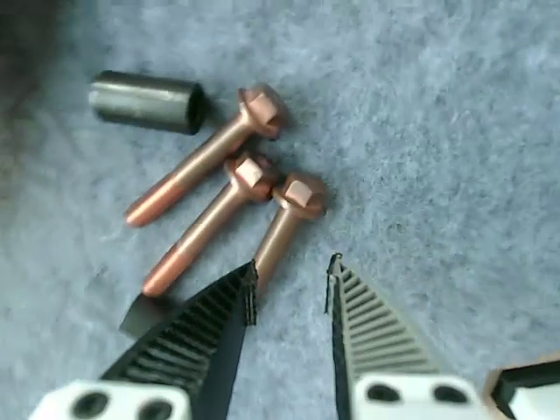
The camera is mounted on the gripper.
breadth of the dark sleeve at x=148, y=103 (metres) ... 0.017
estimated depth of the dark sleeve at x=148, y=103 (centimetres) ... 13.4
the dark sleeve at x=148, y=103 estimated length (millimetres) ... 39
